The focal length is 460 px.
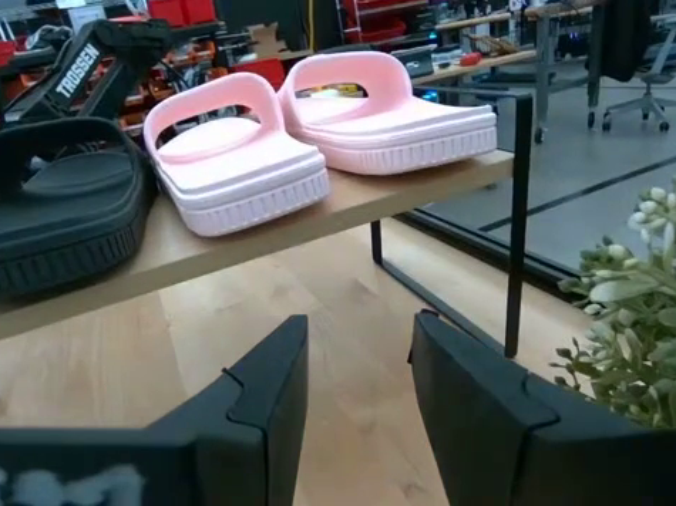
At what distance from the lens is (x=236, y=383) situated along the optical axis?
69mm

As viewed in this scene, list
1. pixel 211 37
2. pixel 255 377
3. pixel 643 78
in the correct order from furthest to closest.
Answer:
pixel 643 78 > pixel 211 37 > pixel 255 377

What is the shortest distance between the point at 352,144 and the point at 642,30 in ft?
12.634

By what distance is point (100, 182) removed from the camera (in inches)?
10.19

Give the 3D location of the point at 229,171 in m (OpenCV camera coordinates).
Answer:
(-0.057, -0.043, 0.239)

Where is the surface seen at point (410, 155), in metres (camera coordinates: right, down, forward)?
(0.038, -0.052, 0.249)

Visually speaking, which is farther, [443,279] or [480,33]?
[480,33]

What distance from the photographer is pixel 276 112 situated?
321mm

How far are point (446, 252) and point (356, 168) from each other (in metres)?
0.254

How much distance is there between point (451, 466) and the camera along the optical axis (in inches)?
3.23

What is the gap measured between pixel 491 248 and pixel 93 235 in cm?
37.1

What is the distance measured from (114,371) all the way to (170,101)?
24.2cm

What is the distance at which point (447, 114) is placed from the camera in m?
0.251

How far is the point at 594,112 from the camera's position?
373.8 cm

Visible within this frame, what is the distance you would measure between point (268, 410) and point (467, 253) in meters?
0.453

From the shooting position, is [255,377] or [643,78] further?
[643,78]

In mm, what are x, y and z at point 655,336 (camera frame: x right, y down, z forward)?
(109, 29, 164)

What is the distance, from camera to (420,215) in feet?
1.876

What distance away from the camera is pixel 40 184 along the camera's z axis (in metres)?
0.277

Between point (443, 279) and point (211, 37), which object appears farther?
point (211, 37)

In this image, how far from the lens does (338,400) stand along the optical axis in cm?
32.7

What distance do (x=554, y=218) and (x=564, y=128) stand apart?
72.08 inches

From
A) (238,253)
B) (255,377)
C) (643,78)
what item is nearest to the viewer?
(255,377)
